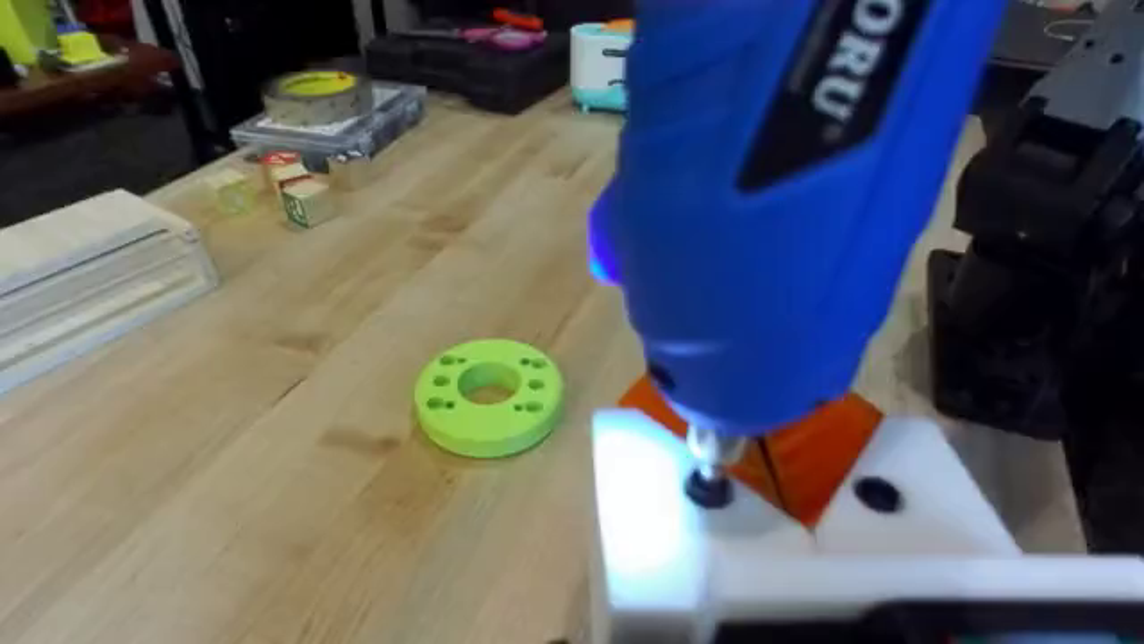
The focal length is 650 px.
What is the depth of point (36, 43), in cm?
127.9
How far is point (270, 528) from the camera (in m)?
0.331
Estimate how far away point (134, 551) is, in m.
0.321
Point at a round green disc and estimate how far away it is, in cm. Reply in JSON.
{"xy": [487, 430], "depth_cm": 36.2}
